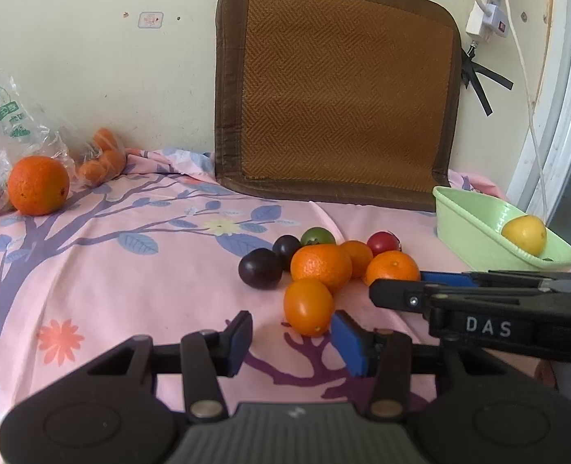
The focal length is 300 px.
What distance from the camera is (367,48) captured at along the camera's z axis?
0.364m

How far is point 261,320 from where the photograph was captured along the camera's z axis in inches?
6.99

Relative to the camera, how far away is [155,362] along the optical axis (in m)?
0.086

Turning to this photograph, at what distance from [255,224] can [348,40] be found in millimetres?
292

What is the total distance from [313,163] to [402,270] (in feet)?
0.893

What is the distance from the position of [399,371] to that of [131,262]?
0.194m

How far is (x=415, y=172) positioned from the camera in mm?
468

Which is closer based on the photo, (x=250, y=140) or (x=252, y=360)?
(x=252, y=360)

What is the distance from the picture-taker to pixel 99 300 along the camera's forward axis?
16.3 cm

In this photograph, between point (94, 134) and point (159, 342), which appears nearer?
point (159, 342)

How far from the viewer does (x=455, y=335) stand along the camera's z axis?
0.106 m

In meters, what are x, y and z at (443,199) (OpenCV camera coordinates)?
(0.168, -0.037, 0.294)

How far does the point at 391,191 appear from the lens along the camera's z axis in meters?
0.427

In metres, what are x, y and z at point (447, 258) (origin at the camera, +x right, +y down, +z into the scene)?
(0.167, 0.026, 0.282)

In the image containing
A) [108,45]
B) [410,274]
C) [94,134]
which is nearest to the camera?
[410,274]

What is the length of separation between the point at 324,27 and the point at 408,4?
0.144 metres

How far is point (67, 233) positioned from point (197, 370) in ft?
0.736

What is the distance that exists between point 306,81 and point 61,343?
39.8cm

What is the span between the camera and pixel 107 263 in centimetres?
19.6

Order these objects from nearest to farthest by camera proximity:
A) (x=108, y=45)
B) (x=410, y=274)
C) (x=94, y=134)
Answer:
(x=410, y=274), (x=108, y=45), (x=94, y=134)

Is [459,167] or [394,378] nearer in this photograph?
[394,378]

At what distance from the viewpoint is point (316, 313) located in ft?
0.528

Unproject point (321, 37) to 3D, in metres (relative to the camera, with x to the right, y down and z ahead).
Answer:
(0.046, -0.265, 0.351)
